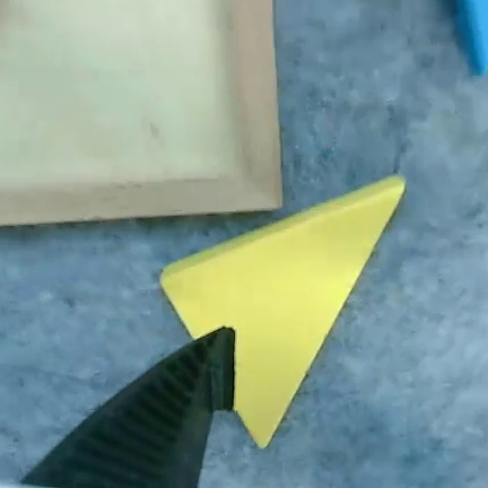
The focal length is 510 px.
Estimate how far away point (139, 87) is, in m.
0.120
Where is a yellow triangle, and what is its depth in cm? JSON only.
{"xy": [275, 284], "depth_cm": 13.5}
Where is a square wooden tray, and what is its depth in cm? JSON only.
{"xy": [104, 97], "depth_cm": 12.1}
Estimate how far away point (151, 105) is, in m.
0.122
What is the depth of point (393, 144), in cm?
12.7
